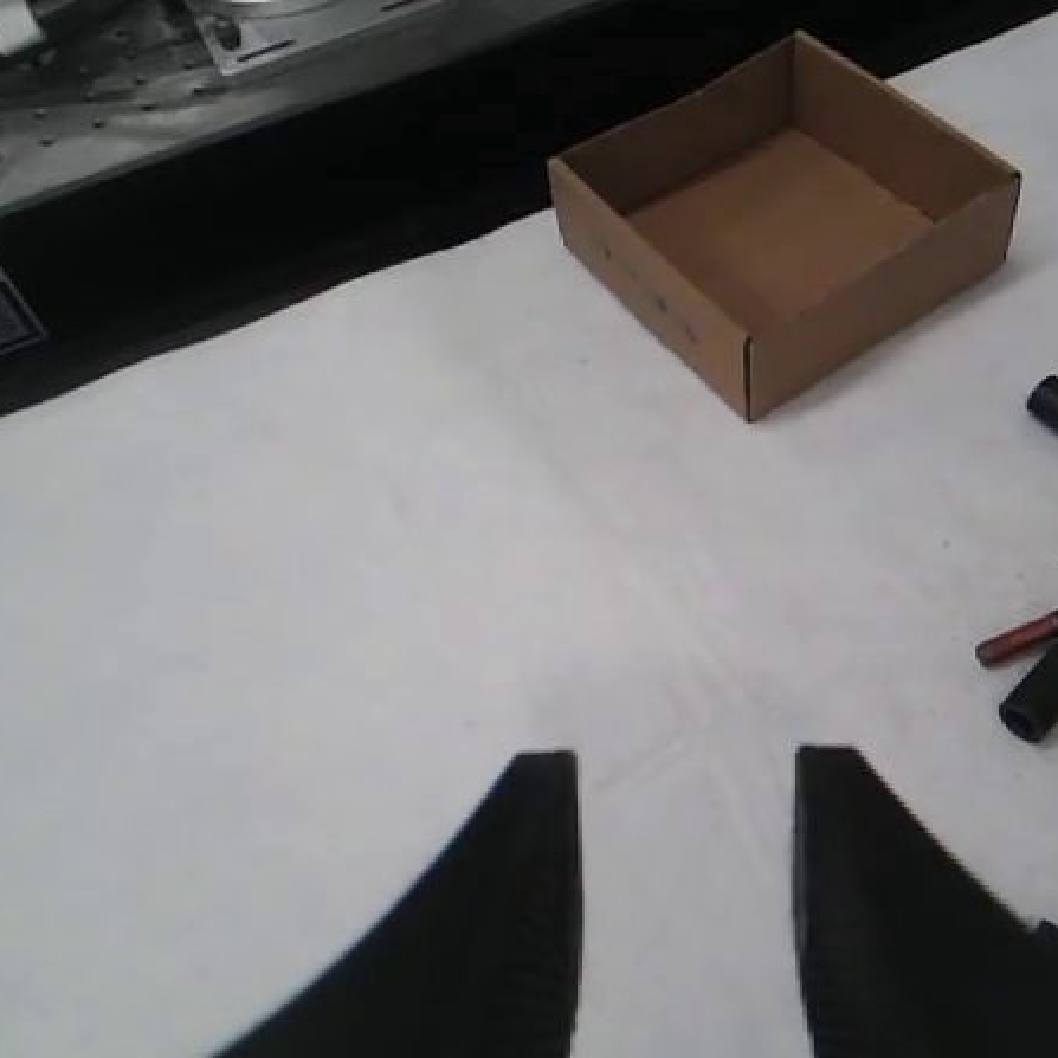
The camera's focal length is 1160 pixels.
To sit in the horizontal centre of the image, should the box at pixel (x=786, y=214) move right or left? left
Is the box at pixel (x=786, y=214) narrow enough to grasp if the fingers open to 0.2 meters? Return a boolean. True
